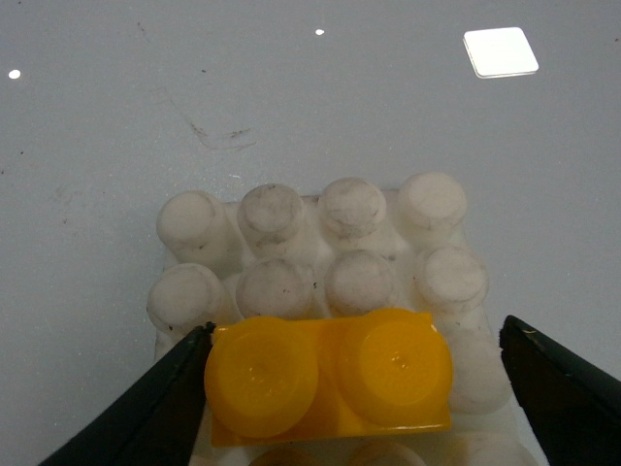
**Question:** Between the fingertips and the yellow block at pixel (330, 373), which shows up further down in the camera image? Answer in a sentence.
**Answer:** The yellow block at pixel (330, 373) is further down in the camera image.

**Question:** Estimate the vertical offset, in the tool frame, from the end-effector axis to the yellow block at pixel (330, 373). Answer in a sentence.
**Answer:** That's 0.4 centimeters down, gripper frame.

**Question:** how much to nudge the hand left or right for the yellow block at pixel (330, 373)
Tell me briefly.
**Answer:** About 0.4 centimeters to the left, I think.

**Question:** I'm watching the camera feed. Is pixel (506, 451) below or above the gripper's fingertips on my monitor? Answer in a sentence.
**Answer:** Pixel (506, 451) appears below the gripper's fingertips in the picture.

